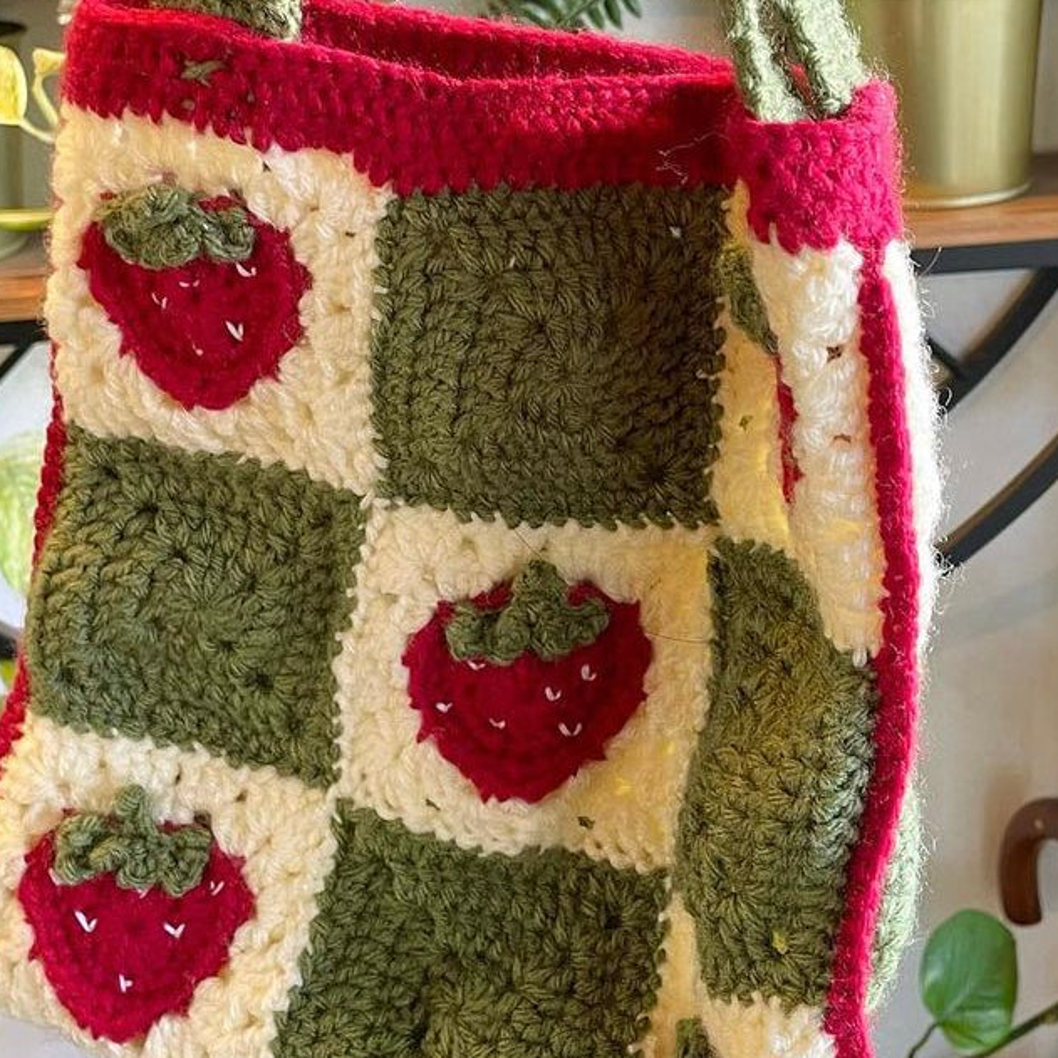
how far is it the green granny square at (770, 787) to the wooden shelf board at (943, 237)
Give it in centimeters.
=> ~44.6 cm
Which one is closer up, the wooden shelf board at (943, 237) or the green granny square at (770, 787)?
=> The green granny square is closer.
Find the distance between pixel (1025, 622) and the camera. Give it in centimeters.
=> I'd say 124.8 cm.
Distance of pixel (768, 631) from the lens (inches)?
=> 25.2 in.
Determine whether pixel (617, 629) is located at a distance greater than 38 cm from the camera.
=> Yes
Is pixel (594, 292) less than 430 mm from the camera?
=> No
